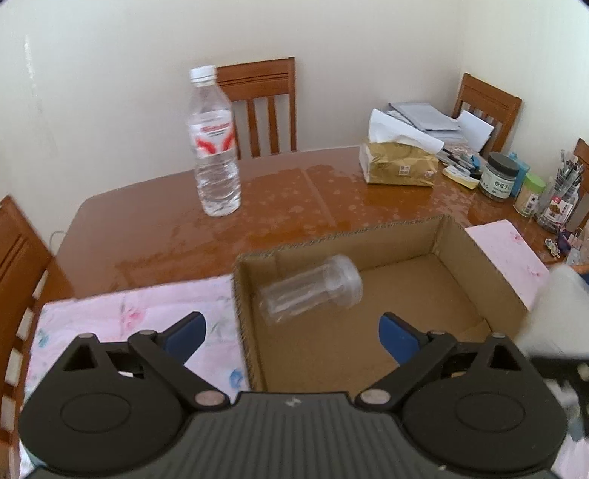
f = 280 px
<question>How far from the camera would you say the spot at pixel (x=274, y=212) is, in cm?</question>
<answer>I'd estimate 42.8cm.</answer>
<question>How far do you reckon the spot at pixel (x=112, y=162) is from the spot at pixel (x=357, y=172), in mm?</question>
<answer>Close to 1094mm.</answer>
